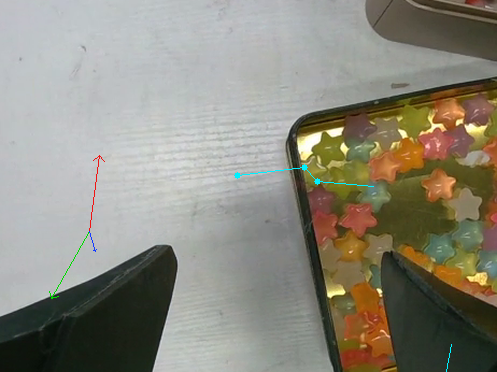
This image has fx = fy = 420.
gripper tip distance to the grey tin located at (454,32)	7.2 inches
